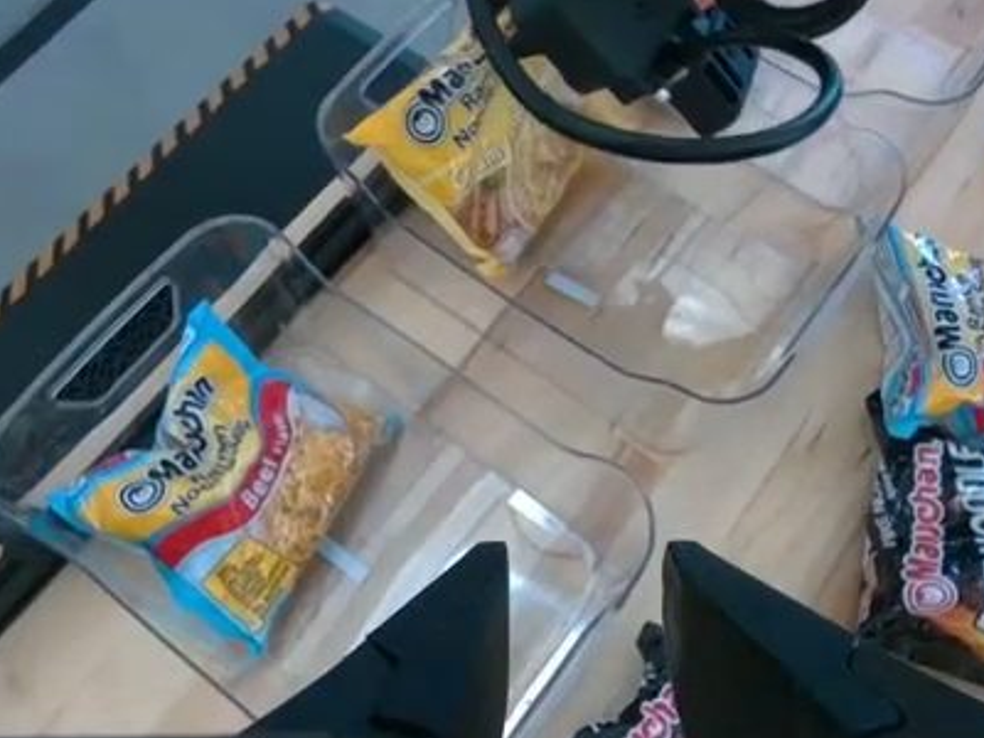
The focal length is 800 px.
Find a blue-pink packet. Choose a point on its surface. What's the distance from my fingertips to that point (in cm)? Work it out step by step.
Where the fingertips would meet: pixel (585, 579), depth ≈ 11.0 cm
Blue-pink packet: pixel (220, 471), depth ≈ 37.0 cm
Forward = object depth - fingertip depth = 37.0 - 11.0 = 26.0 cm
Right of the fingertips ≈ -14.5 cm
Down from the fingertips ≈ -0.5 cm
Total distance = √(forward² + right² + down²) = √(26.0² + (-14.5)² + (-0.5)²) = 29.8 cm
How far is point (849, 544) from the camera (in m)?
0.423
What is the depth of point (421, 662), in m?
0.070
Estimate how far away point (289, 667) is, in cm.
40.4
